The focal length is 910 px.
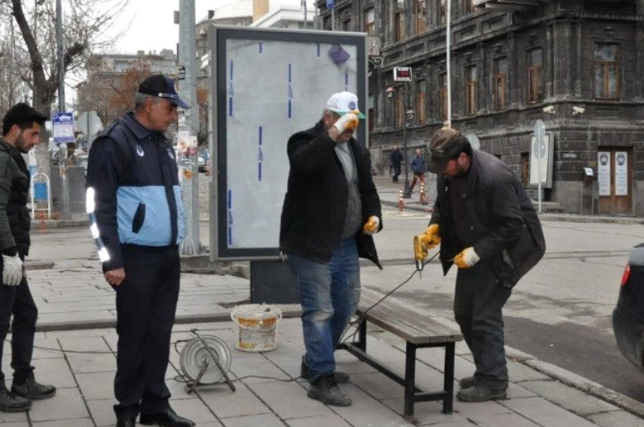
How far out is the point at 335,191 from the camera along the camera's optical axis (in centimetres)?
579

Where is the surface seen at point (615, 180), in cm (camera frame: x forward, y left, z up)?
(3249, -1051, 117)

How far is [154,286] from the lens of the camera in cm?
510

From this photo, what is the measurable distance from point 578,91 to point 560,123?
1.30 meters

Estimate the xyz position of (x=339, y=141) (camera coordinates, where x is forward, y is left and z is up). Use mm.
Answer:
(5695, -109, 447)

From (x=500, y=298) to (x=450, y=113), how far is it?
1289 inches

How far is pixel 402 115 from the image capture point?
147 feet

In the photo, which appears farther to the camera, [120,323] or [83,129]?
[83,129]

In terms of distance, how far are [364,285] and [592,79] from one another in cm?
2240

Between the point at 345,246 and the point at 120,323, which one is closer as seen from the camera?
the point at 120,323

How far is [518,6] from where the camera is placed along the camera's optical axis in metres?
33.7

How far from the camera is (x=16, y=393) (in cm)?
571

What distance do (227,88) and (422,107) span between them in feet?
111

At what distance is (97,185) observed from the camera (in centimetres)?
488

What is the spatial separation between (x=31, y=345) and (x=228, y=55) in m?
4.26

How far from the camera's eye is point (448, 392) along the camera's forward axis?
5.62m

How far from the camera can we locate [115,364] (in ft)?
22.5

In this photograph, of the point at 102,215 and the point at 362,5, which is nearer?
the point at 102,215

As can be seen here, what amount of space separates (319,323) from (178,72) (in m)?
8.59

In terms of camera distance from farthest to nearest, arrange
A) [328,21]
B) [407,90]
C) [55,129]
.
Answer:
1. [328,21]
2. [407,90]
3. [55,129]

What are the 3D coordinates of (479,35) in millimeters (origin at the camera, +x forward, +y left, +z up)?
(36792, -6360, 7213)

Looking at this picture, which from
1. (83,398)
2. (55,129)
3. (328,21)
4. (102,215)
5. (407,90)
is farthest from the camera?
(328,21)

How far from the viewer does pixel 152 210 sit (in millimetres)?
4995
